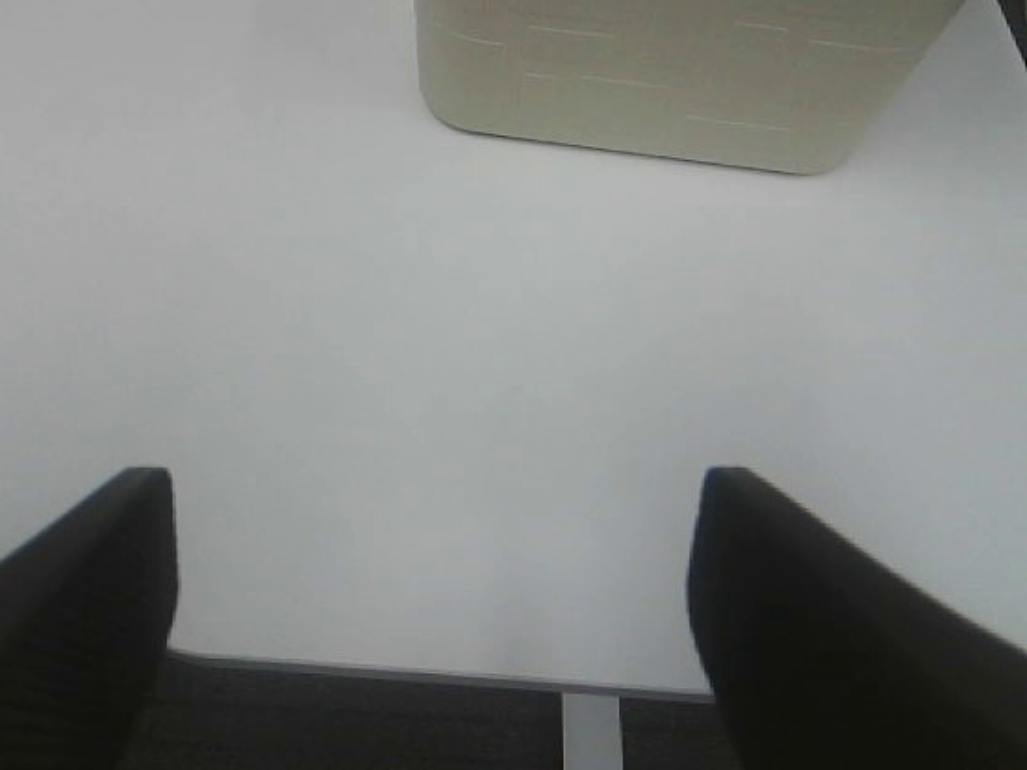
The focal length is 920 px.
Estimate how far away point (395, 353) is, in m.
0.374
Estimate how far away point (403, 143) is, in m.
0.434
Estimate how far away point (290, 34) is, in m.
0.472
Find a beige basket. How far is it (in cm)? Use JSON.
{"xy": [703, 19], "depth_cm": 34.4}
